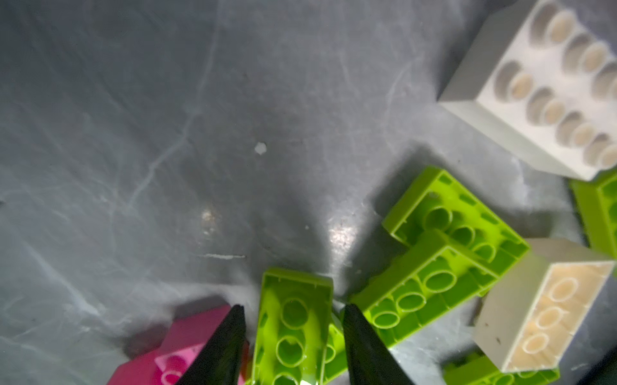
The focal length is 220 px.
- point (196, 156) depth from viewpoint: 8.7 centimetres
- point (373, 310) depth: 10.3 centimetres
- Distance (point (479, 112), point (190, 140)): 10.9 centimetres
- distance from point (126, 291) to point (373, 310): 11.9 centimetres
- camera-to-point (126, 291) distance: 10.4 centimetres
